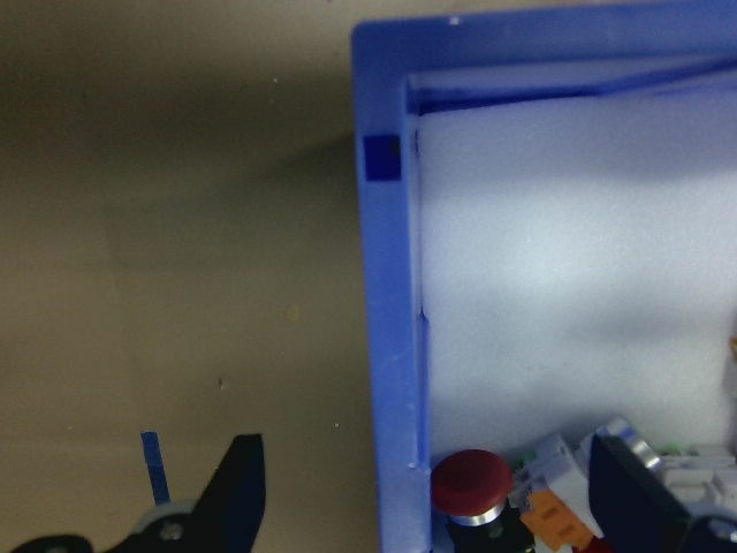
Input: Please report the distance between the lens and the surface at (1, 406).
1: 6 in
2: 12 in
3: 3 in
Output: 2
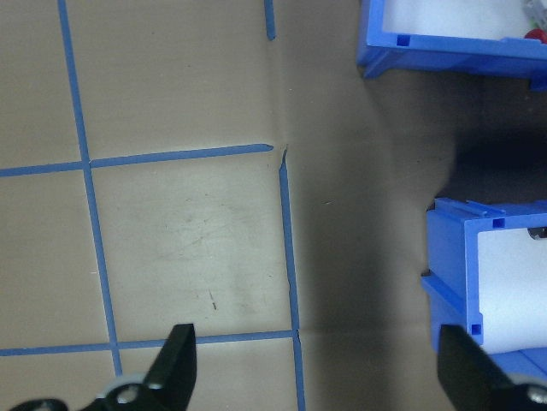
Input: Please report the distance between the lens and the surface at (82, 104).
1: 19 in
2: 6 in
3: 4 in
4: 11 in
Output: 1
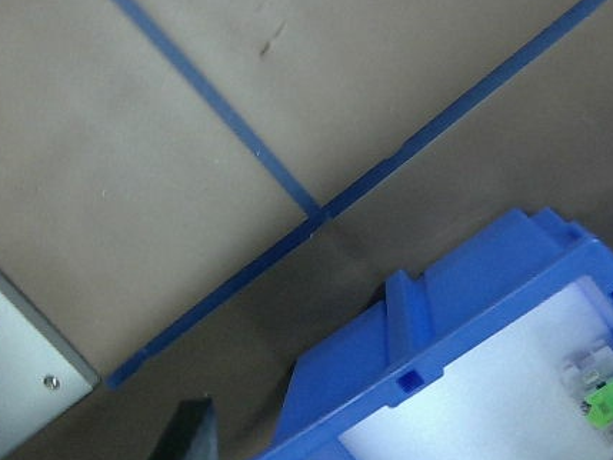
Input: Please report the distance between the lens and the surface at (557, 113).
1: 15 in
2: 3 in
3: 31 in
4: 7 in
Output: 1
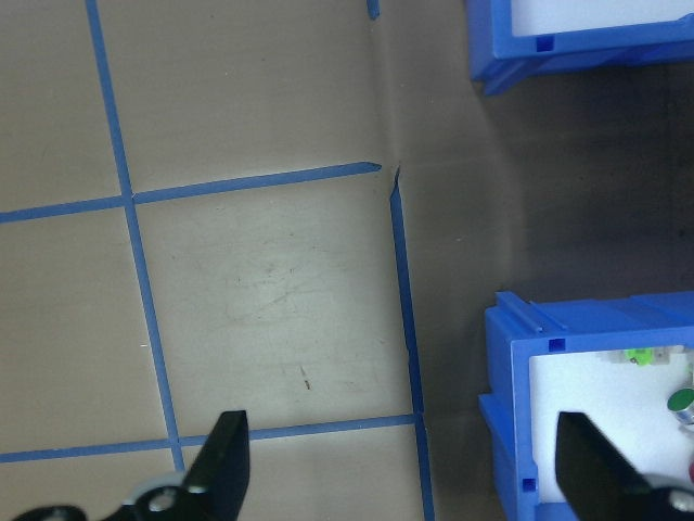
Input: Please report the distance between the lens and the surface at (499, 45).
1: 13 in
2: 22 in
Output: 1
